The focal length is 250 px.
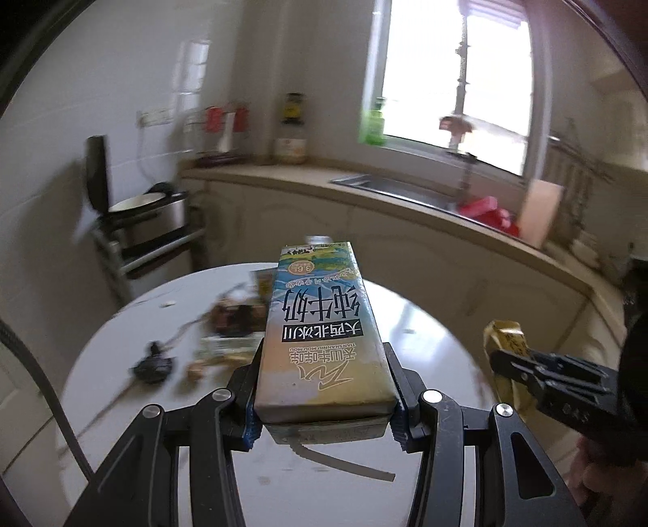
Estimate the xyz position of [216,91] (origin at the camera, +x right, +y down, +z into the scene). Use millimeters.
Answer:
(-620, -1091, 1122)

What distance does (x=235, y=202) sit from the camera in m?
1.038

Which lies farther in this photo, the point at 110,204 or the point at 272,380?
the point at 110,204

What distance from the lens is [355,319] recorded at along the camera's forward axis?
0.336 feet

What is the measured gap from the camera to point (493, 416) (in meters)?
0.063

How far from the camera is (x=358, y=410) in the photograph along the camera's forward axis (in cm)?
7.5

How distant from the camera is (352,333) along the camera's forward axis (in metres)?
0.096

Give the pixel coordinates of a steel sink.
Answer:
[397,189]

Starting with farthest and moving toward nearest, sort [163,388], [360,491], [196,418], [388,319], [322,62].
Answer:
[322,62]
[388,319]
[163,388]
[360,491]
[196,418]

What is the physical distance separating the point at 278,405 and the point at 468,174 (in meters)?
1.351

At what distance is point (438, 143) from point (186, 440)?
145.4 cm

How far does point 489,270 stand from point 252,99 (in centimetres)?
146.8

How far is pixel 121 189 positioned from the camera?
88.0cm

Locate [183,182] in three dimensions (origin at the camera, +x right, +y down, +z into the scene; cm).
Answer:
(-73.2, -50.4, 114.6)

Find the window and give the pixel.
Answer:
[453, 77]

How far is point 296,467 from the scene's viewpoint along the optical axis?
0.687 ft

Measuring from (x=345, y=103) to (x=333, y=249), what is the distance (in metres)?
1.388

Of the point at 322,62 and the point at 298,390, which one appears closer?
the point at 298,390

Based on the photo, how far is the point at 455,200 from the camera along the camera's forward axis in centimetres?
109.8
